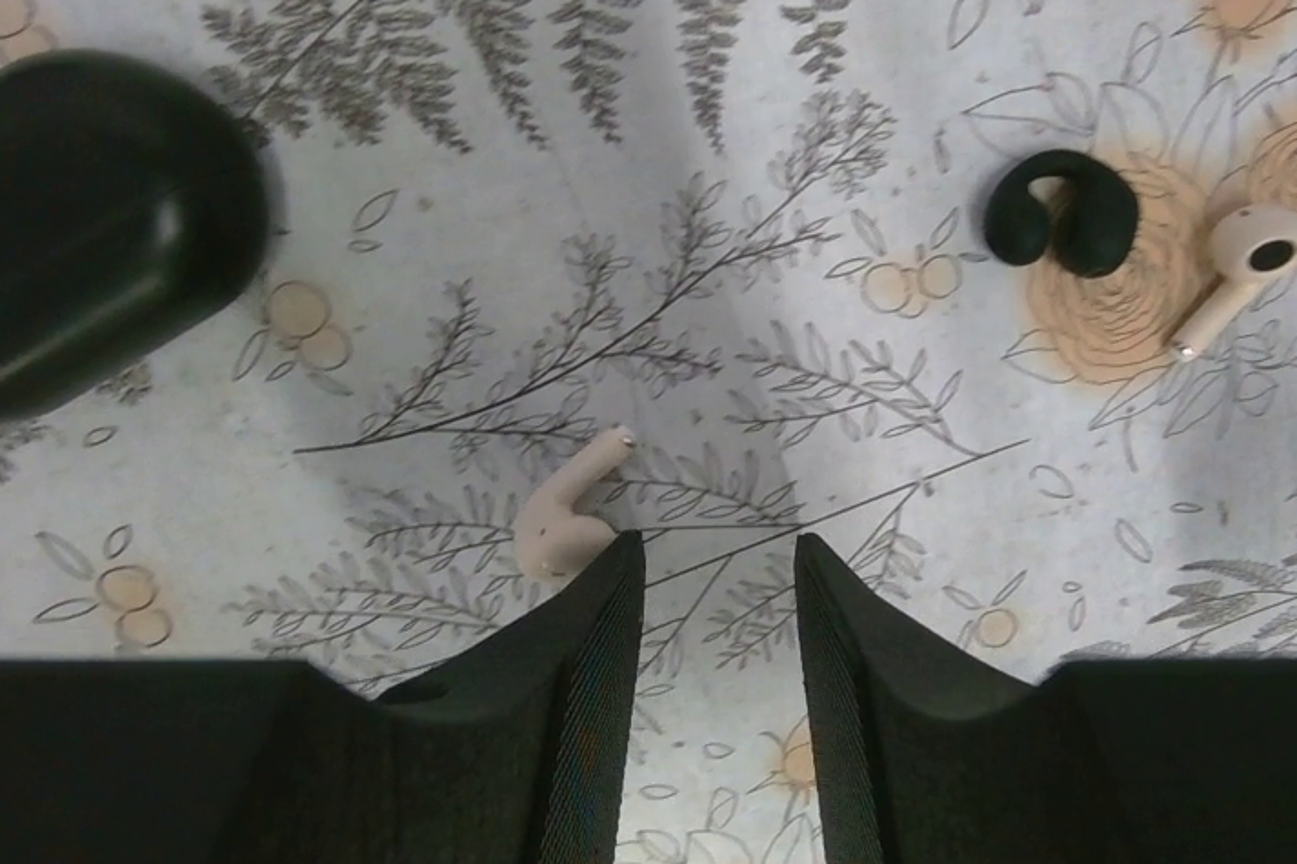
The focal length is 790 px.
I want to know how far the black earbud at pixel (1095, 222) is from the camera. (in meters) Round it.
0.14 m
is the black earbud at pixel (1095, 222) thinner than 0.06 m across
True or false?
true
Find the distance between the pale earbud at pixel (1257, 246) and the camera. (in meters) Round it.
0.14 m
